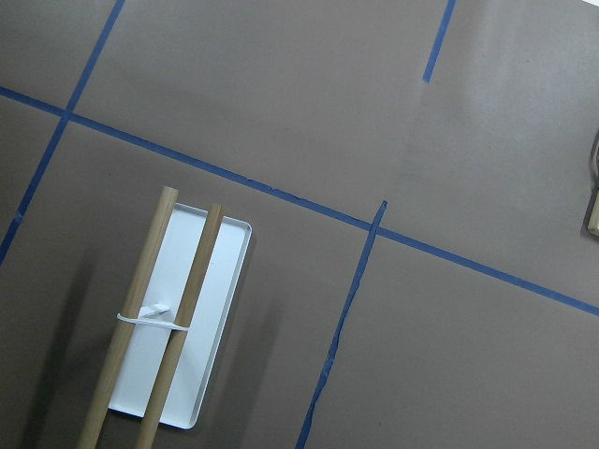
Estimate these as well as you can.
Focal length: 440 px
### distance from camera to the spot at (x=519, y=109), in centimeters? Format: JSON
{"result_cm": 56.7}

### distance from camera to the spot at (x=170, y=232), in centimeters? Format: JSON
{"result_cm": 52.2}

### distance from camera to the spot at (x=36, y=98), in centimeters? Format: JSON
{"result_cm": 53.5}

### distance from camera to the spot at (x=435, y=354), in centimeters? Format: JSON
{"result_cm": 51.8}

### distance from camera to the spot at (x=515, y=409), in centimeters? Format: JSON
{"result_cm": 51.4}

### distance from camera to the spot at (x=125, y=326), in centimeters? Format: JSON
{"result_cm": 37.5}

